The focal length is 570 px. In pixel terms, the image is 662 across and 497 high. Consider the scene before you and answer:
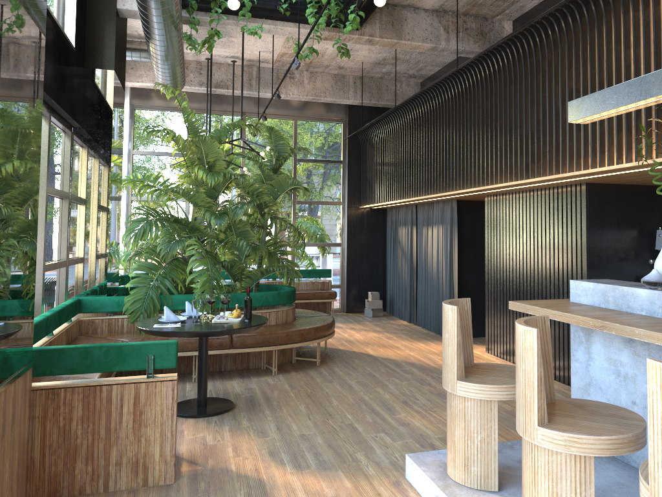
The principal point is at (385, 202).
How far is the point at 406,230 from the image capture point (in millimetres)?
10099

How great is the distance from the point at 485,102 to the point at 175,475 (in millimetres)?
4746

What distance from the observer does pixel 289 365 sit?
659cm

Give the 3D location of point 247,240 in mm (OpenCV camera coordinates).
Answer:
(-1695, 465, 7062)

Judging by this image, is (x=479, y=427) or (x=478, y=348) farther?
(x=478, y=348)

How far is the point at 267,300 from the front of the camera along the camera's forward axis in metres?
6.58

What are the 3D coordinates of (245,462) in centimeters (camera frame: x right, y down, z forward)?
(-92, 172, 380)

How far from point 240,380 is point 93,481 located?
2.62m

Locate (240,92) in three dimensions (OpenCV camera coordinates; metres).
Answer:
(-2.54, -1.92, 10.01)

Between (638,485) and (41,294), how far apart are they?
4.83 m

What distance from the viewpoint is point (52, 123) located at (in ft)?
17.9

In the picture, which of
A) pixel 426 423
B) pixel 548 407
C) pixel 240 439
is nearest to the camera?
pixel 548 407

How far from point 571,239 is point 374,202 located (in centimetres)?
512

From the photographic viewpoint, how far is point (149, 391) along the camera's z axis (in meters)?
3.45

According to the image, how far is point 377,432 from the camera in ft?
14.4

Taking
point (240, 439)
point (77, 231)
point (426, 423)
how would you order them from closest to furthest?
point (240, 439) → point (426, 423) → point (77, 231)

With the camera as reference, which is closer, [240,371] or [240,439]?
[240,439]

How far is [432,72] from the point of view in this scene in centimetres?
1042

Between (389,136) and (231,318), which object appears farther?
(389,136)

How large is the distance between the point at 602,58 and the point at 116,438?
4419 mm

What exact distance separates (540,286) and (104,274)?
469 cm

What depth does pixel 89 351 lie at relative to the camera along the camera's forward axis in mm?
3388

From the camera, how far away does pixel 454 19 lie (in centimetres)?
760
